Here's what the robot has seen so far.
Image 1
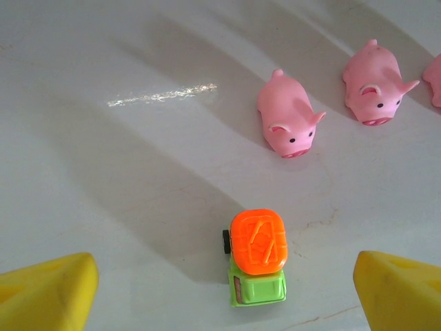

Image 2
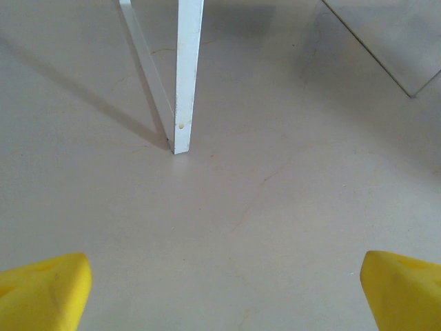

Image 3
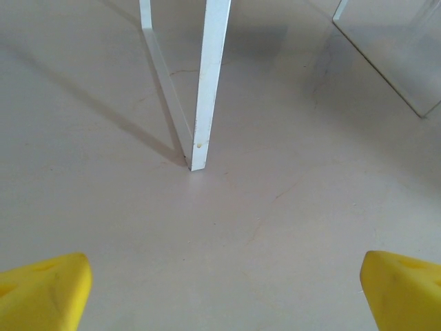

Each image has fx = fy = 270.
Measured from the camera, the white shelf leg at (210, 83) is 14.9 cm away.
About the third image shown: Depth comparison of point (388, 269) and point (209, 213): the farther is point (209, 213).
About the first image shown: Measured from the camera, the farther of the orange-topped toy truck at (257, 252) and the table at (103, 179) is the table.
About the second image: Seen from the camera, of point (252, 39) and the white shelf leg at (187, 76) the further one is point (252, 39).
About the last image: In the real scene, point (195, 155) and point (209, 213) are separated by 4.4 cm, point to point.
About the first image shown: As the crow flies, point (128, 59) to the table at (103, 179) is 8.3 cm.
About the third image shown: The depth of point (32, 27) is 28.4 cm.
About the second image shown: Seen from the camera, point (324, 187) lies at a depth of 21.9 cm.
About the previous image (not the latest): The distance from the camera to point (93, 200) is 17.8 cm.
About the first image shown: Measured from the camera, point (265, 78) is 18.1 cm away.
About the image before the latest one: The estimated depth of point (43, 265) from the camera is 8.3 cm.
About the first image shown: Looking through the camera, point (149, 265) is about 15.2 cm away.
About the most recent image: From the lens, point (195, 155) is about 19.9 cm away.
